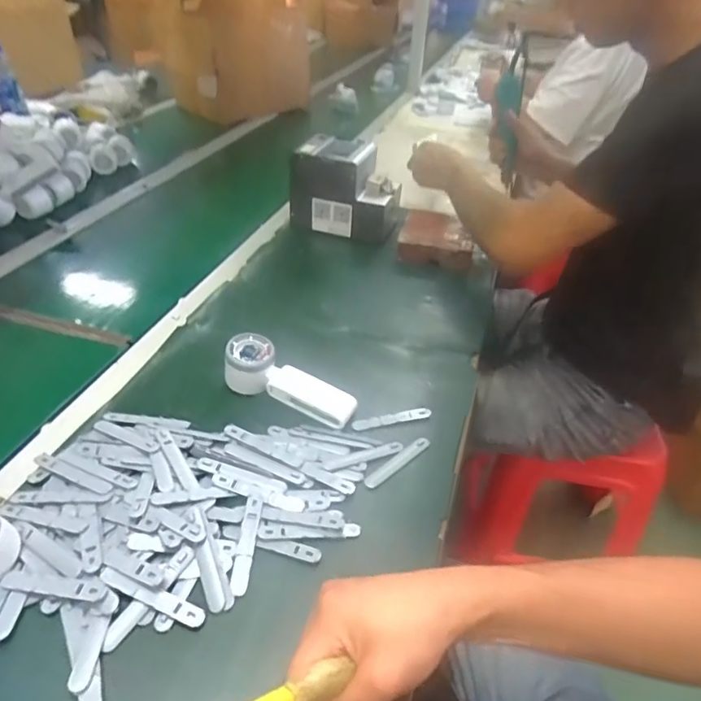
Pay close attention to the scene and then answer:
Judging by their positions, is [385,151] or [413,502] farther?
[385,151]

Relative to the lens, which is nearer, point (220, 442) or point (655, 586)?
point (655, 586)

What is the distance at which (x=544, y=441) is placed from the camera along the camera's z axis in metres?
0.90

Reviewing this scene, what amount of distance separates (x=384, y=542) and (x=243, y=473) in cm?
15.5

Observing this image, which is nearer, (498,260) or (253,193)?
(498,260)

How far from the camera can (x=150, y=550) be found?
45.7cm

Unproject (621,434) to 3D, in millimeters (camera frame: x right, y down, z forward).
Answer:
(465, 144, 908)

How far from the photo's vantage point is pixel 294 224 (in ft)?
3.25

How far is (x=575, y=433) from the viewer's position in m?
0.90

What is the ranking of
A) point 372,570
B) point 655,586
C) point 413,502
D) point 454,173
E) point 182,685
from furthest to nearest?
1. point 454,173
2. point 413,502
3. point 372,570
4. point 182,685
5. point 655,586

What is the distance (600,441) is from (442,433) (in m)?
0.44

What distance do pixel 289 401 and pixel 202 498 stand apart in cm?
15.6

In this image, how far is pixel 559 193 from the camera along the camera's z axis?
2.336 feet

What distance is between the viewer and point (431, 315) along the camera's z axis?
0.80 meters

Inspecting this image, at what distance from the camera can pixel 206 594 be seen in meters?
0.45

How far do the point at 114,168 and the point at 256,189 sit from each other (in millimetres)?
482

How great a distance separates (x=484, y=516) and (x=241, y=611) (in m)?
0.80

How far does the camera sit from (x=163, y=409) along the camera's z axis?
0.67 meters

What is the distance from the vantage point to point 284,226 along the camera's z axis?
96.9 cm

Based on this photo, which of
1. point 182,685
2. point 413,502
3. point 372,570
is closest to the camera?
point 182,685

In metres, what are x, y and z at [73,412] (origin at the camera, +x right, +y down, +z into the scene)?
(-0.327, 0.074, 0.626)

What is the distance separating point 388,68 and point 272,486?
215.6cm

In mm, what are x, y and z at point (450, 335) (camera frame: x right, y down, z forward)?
(143, -21, 755)
